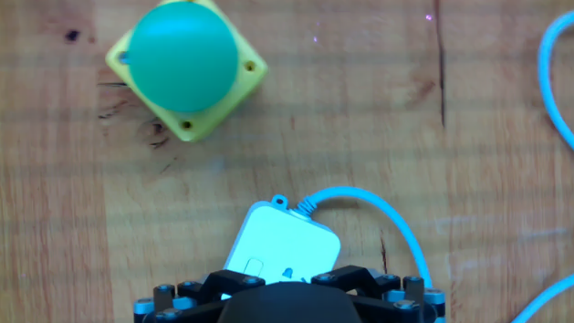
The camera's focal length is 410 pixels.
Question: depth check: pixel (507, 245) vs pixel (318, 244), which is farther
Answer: Pixel (507, 245).

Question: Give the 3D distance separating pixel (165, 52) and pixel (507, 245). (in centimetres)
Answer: 32.1 cm.

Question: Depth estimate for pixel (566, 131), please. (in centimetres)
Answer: 35.8 cm.

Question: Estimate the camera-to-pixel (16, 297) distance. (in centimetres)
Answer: 30.9 cm.

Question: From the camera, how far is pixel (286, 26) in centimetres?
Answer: 32.8 cm.

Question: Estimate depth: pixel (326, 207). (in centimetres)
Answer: 33.8 cm.

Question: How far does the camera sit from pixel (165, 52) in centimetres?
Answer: 23.2 cm.

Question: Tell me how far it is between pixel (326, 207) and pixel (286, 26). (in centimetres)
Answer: 14.9 cm.

